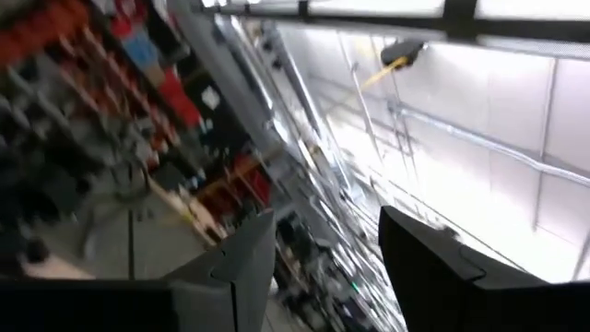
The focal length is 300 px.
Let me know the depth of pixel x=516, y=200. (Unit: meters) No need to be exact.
2.7
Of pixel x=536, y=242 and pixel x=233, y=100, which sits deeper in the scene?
pixel x=233, y=100
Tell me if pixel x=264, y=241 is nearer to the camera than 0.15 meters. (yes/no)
Yes.
